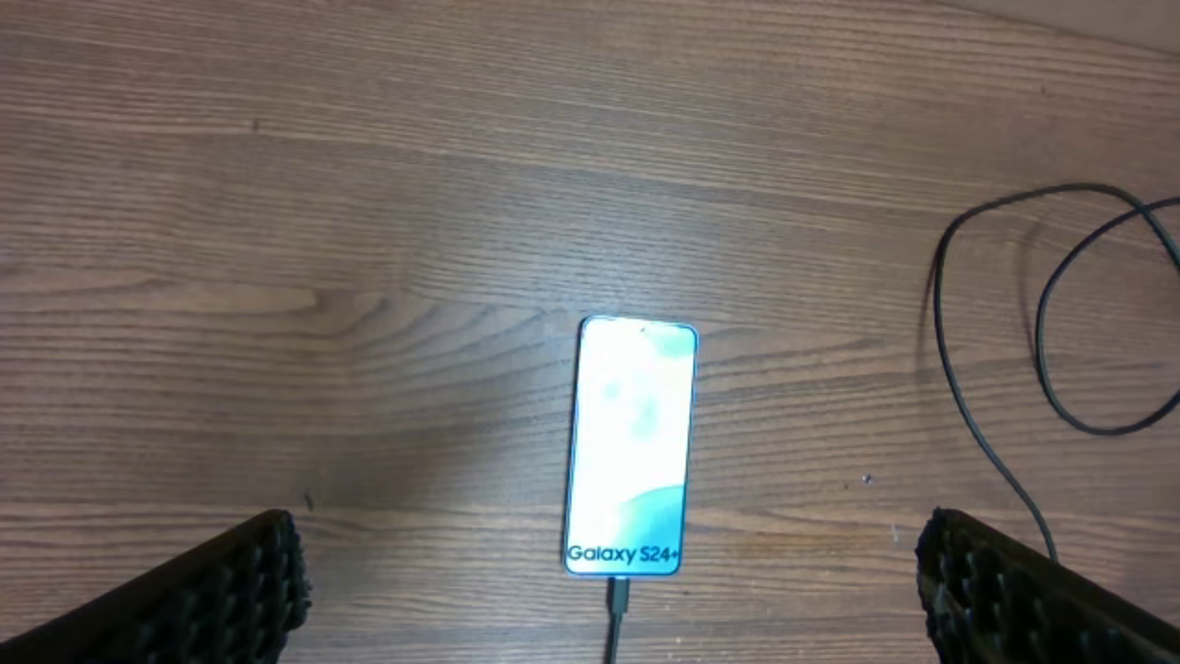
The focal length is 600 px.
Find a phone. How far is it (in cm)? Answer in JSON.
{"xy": [637, 353], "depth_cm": 37.4}
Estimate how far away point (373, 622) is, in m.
0.344
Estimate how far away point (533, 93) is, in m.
0.377
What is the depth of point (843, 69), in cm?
42.7
